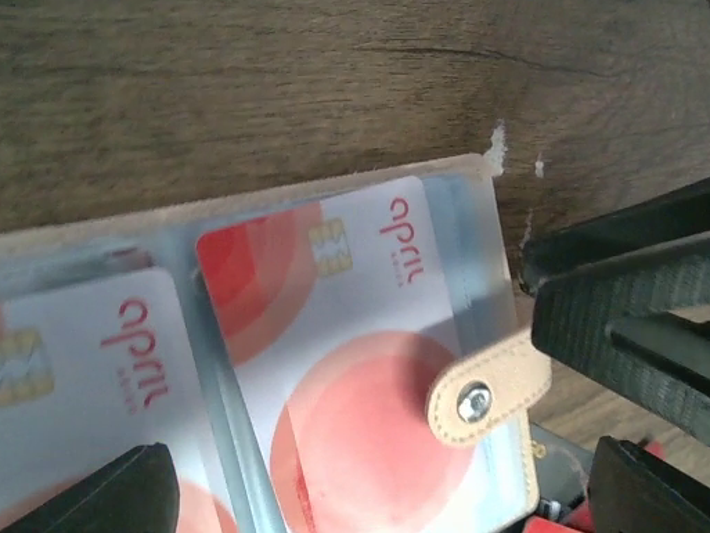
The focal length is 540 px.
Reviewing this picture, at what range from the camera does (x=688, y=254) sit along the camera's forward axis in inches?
3.86

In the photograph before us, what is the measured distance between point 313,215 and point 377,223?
1.5 centimetres

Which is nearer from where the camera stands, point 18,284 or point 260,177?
point 18,284

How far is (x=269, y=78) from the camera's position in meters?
0.120

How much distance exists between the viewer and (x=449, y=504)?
0.135 m

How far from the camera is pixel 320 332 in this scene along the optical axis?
11.4cm

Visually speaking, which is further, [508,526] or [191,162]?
[508,526]

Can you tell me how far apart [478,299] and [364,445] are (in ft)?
0.150

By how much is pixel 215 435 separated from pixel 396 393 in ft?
0.135

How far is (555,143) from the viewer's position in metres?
0.159

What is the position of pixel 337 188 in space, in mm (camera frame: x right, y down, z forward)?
(-4, -18, 127)

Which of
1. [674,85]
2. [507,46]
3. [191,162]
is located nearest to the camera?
[191,162]

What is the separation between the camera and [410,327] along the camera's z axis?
0.126 meters

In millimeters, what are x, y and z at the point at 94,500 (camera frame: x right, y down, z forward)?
(-34, 31, 72)

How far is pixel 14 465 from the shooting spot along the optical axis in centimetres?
9.1

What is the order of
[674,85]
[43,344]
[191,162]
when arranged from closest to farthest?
[43,344] < [191,162] < [674,85]

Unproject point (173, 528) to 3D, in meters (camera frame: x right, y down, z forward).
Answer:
(-0.032, 0.046, 0.096)

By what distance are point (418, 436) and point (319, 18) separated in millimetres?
100

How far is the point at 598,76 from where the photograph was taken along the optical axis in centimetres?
16.6

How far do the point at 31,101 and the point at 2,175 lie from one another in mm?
14

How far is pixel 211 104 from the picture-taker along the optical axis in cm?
11.5

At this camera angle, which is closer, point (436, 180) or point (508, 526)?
point (436, 180)

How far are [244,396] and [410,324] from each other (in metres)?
0.041
